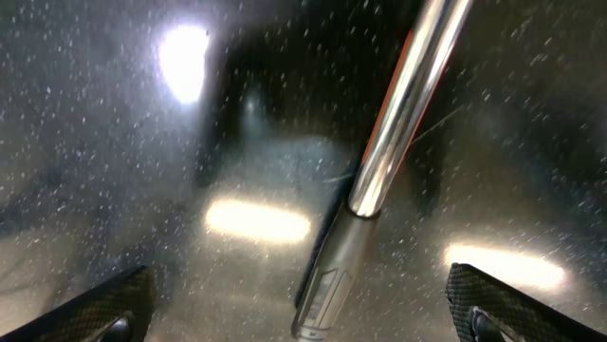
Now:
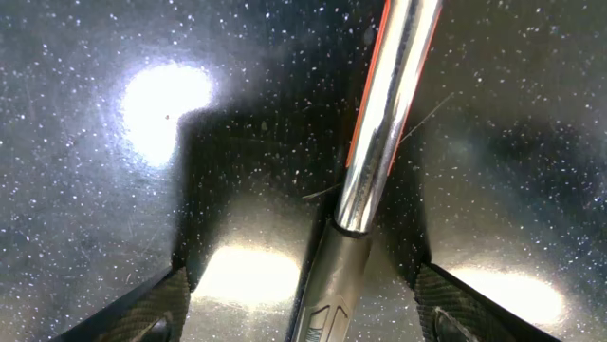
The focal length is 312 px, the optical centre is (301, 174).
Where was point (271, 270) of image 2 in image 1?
[292, 235]
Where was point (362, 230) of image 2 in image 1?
[370, 214]
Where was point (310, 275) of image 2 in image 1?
[324, 243]
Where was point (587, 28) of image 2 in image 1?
[595, 60]
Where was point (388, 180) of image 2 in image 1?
[397, 173]
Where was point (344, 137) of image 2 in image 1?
[363, 135]
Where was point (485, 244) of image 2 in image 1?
[476, 233]
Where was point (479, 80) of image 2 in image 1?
[488, 97]
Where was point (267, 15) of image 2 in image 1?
[306, 31]
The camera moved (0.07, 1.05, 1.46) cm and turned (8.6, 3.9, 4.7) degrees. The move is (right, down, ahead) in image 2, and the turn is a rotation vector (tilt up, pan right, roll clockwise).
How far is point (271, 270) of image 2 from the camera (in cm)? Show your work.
Match in image 1: (292, 235)
Lens distortion: small
With the camera's turn undone = (292, 235) rotated by (-8.6, -3.9, -4.7) degrees = (277, 287)
Disparity in y = 287 − 270 = 17 px
Pixels from centre = 287 − 174 = 113 px
Depth = (focal length × move down − pixels from centre × move ahead) / disparity = (312 × 1.05 − 113 × 1.46) / 17 = (327.6 − 164.98) / 17 = 162.62 / 17 = 9.6 cm
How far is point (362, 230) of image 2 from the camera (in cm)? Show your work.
Match in image 1: (370, 214)
Lens distortion: small
With the camera's turn undone = (370, 214) rotated by (-8.6, -3.9, -4.7) degrees = (355, 257)
Disparity in y = 257 − 230 = 27 px
Pixels from centre = 257 − 174 = 83 px
Depth = (focal length × move down − pixels from centre × move ahead) / disparity = (312 × 1.05 − 83 × 1.46) / 27 = (327.6 − 121.18) / 27 = 206.42 / 27 = 7.6 cm
